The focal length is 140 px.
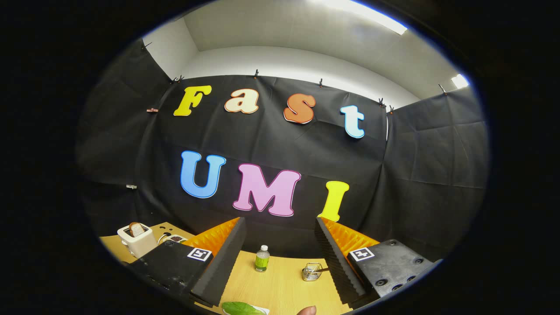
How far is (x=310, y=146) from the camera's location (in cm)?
73.2

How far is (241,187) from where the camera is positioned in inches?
28.68

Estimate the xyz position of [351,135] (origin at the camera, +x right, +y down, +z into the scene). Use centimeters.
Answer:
(37.6, -17.8, 72.7)

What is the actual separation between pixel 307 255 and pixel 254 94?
45.97 inches

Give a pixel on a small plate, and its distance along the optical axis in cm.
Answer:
(175, 239), 55.0 cm

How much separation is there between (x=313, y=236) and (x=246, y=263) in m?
0.410

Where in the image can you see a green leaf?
[239, 308]

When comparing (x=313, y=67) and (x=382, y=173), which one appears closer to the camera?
(x=382, y=173)

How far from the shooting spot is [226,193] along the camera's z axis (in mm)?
735

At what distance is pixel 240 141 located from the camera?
2.417 ft

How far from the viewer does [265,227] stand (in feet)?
2.358

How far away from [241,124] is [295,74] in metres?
0.779

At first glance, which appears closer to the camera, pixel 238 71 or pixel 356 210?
pixel 356 210

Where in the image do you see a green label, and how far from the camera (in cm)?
[260,262], 47.7 cm

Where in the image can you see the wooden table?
[284,284]

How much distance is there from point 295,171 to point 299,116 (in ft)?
1.129

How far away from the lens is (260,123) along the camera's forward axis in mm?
737

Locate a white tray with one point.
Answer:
(263, 309)

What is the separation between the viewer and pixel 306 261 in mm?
621

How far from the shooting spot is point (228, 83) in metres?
0.762

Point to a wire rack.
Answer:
[313,271]

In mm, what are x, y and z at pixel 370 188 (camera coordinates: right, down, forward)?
(508, 169, 718)

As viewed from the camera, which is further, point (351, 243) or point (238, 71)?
point (238, 71)
